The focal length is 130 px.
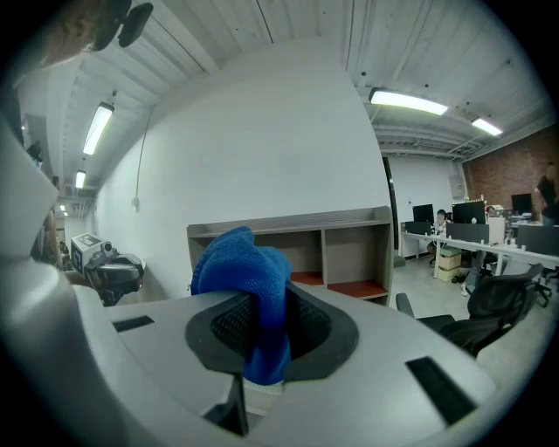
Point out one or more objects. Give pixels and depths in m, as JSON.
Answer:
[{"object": "blue cloth", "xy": [249, 288], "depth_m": 0.089}]

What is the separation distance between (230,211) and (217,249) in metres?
0.605

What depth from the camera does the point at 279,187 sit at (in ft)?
1.992

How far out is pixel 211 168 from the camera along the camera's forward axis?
69.6 cm

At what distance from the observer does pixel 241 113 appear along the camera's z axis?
65.5 cm

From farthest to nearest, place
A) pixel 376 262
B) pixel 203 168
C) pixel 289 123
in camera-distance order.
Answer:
pixel 203 168 > pixel 289 123 > pixel 376 262

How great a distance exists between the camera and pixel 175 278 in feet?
2.594

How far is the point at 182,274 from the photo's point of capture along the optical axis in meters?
0.768

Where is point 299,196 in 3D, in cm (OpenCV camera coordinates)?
(9.0, -11.0, 58.7)

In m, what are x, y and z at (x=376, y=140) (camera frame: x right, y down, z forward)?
(0.474, -0.398, 0.502)

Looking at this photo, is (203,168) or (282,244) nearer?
(282,244)

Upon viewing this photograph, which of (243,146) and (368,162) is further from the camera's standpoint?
(243,146)

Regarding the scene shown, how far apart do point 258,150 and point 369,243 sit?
27.42 inches

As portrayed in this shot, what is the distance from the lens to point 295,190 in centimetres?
59.1

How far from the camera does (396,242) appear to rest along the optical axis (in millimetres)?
2642

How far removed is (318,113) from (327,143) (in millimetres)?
190

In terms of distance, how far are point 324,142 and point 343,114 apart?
21.2 cm

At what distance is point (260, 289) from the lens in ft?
0.291
